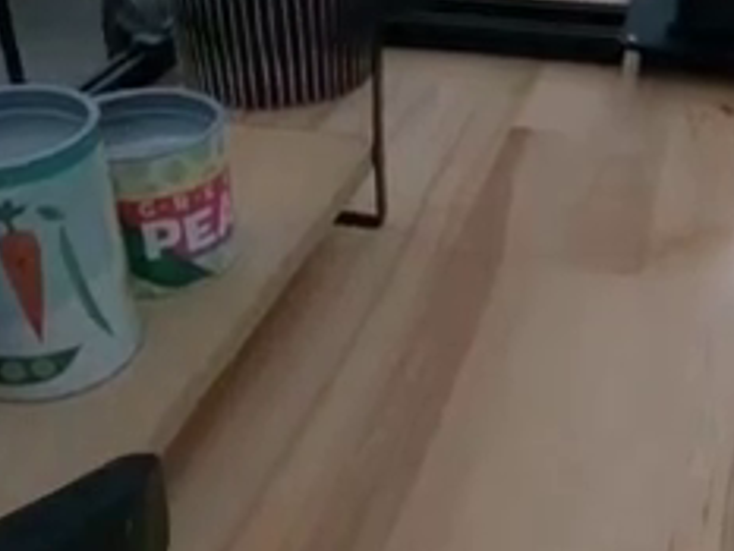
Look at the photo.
Where along the depth axis is the surface at <124, 322>, counting from the camera?
(1) 78.0cm (2) 35.7cm
Answer: 2
What is the true 3D distance from the surface at <644, 4> to the surface at <458, 310>?
(1) 18.4cm (2) 76.8cm (3) 9.0cm (4) 37.6cm
Answer: 4
Which of the surface at <458, 310> and the surface at <303, 70> is at the greater distance from the camera?
(1) the surface at <458, 310> (2) the surface at <303, 70>
Answer: 2
How far away does the surface at <348, 152> sit from the point where this was shot?
(1) 50.7cm (2) 89.5cm
Answer: 1
